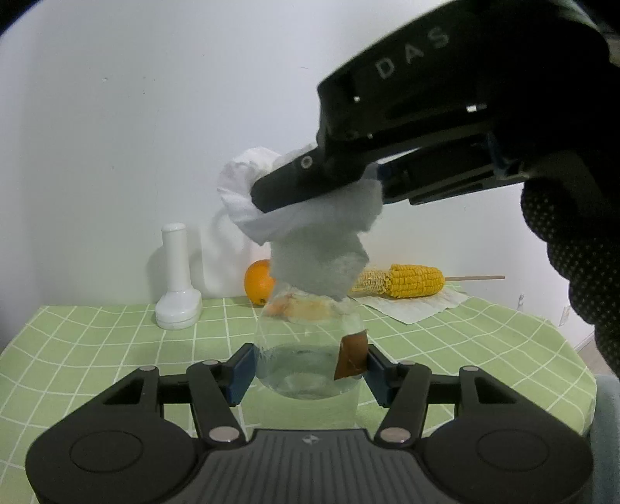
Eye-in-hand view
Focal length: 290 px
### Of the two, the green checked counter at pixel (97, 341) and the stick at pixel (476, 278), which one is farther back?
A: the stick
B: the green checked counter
A

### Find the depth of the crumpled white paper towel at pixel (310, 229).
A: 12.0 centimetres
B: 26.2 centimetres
A

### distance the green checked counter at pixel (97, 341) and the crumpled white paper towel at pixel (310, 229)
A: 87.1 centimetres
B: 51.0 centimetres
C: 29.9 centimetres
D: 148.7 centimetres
C

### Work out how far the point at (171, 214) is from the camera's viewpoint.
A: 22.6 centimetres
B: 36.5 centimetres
B

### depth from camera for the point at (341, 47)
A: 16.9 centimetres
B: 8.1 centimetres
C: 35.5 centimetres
C

